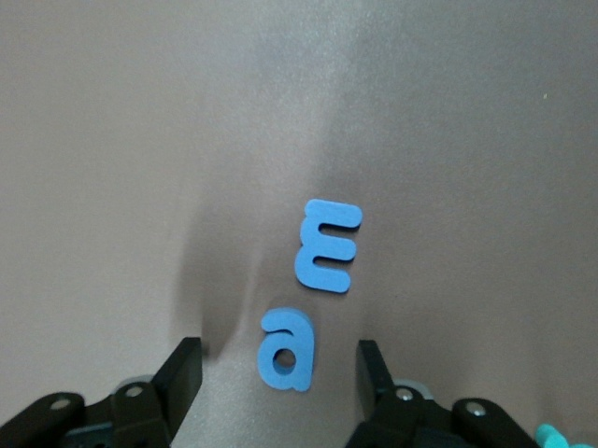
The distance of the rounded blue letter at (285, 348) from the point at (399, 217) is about 7.5 cm.
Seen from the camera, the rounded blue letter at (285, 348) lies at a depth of 15.8 cm.
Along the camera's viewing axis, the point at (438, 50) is 15.2 cm out.
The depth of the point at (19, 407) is 16.8 cm.
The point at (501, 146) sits 15.1 cm from the camera.
